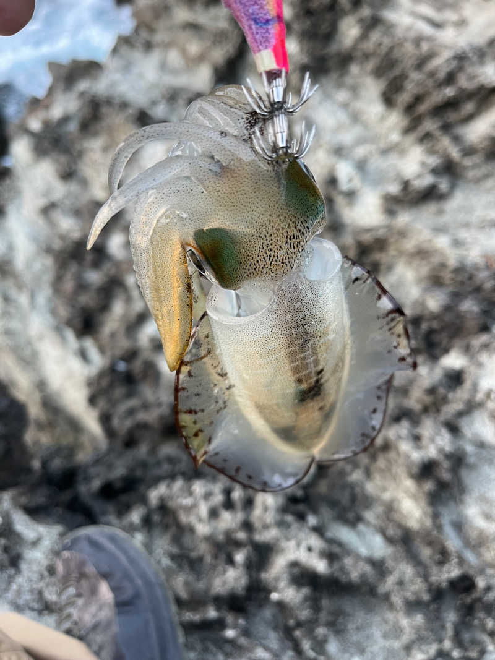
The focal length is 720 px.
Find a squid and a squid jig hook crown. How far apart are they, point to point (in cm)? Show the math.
Squid: at (256, 297), depth: about 30.7 cm
Squid jig hook crown: at (279, 115), depth: about 26.1 cm
Offset in the image plane: about 6.5 cm
Depth offset = 30.7 - 26.1 = 4.6 cm
Straight-line distance = sqrt(offset in the image plane^2 + depth offset^2) = sqrt(6.5^2 + 4.6^2) = 8.0 cm
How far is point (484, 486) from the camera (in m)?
0.45
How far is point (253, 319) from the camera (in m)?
0.31
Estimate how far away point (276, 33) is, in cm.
25.0
